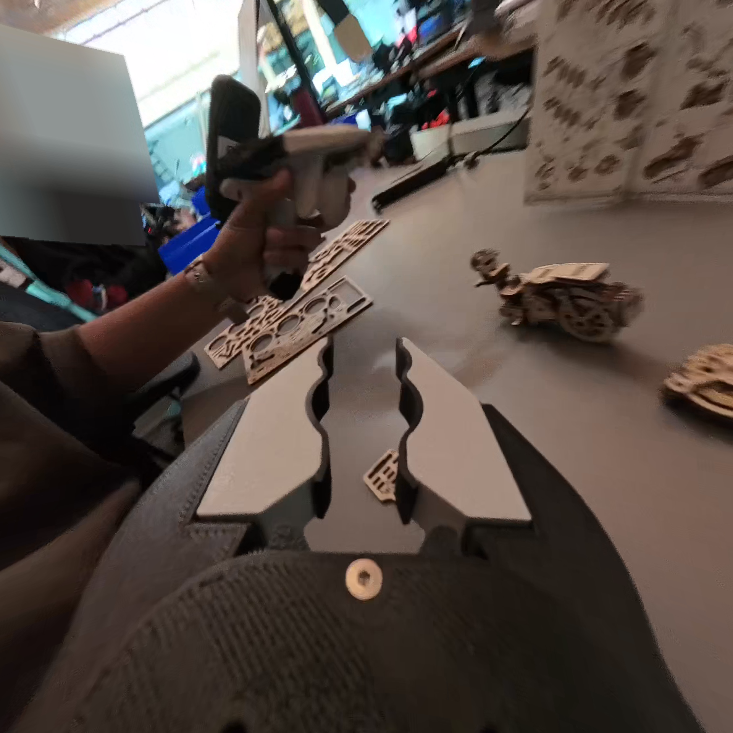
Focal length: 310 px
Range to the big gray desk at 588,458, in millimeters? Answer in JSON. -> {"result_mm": 155}
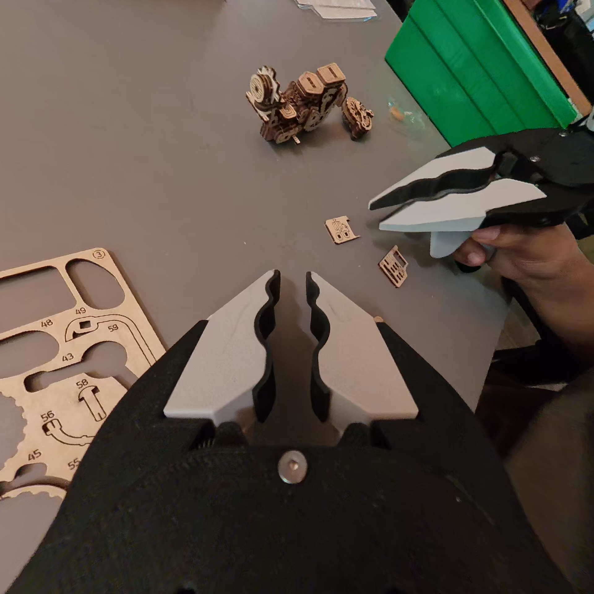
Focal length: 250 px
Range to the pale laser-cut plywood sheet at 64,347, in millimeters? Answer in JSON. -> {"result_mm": 108}
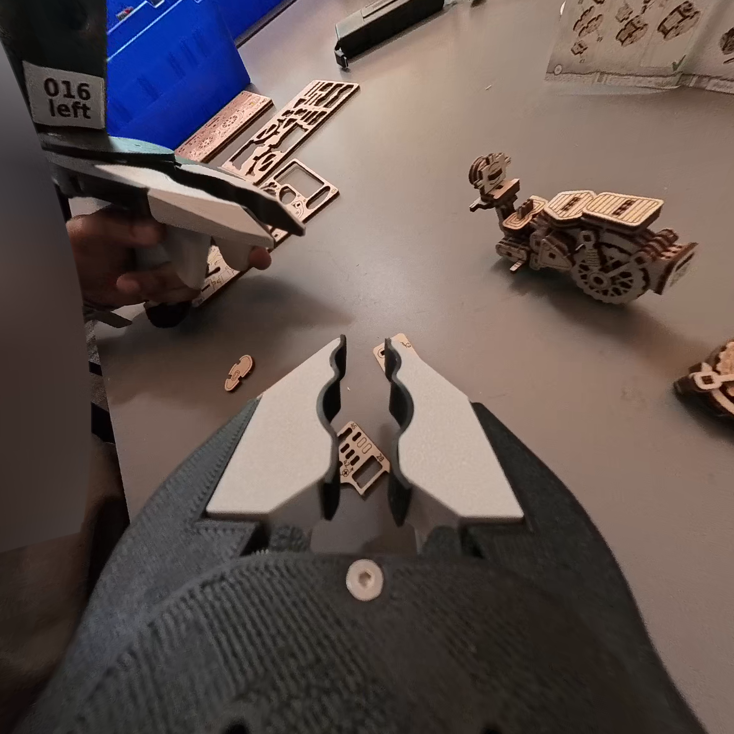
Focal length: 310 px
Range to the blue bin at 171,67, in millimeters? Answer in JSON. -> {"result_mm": 405}
